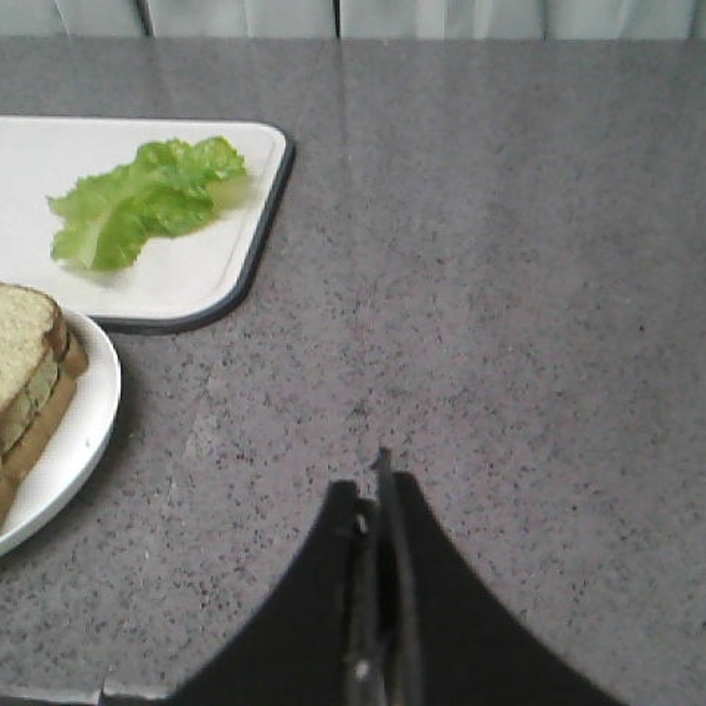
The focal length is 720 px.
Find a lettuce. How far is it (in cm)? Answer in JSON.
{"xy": [169, 191], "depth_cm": 47.8}
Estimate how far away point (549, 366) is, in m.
0.390
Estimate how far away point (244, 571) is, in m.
0.312
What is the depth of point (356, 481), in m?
0.341
